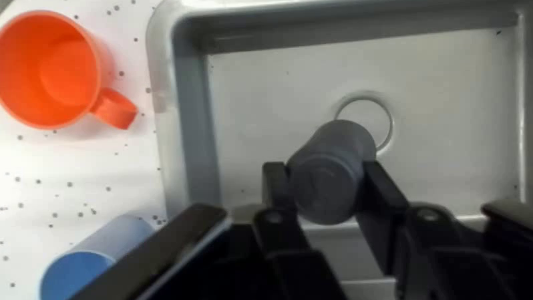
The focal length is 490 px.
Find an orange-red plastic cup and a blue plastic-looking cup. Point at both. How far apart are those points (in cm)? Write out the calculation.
Orange-red plastic cup: at (51, 71), depth ≈ 28.6 cm
Blue plastic-looking cup: at (83, 262), depth ≈ 23.9 cm
Difference in the image plane ≈ 10.6 cm
Depth difference = 28.6 - 23.9 = 4.7 cm
Total distance = sqrt(difference in the image plane^2 + depth difference^2) = sqrt(10.6^2 + 4.7^2) = 11.6 cm
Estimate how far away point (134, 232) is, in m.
0.274
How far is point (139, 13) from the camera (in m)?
0.277
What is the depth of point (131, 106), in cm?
26.7
